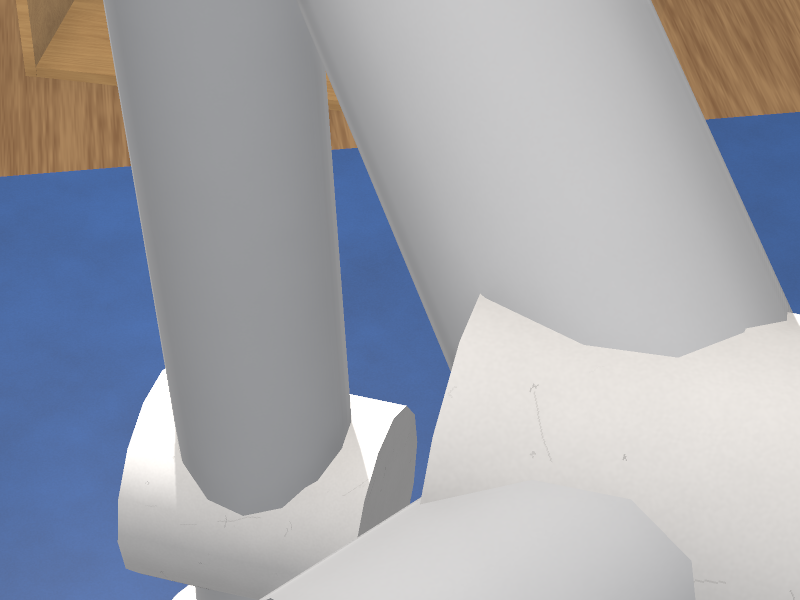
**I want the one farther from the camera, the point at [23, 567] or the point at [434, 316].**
The point at [23, 567]

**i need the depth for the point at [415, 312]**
0.898 metres

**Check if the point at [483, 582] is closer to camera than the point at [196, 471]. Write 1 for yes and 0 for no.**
1

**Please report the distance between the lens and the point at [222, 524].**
0.632 metres

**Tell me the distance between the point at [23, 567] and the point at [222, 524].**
0.179 metres

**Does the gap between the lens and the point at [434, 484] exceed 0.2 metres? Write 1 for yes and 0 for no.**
1

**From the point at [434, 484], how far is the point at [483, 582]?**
0.022 metres

